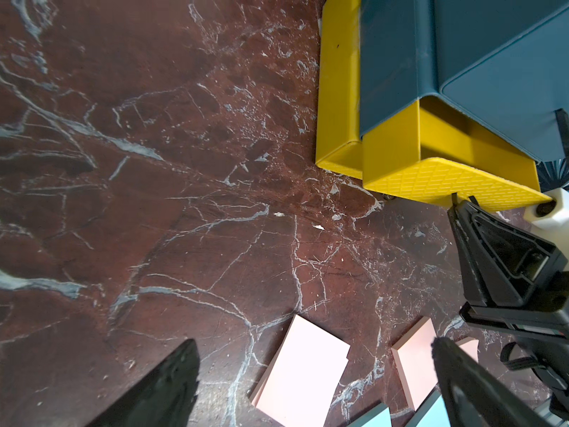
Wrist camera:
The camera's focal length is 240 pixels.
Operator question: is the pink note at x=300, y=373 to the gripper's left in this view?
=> Yes
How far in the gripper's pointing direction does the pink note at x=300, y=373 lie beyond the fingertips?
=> 7.8 cm
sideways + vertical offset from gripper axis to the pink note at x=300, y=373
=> Left 1.5 cm and down 14.6 cm
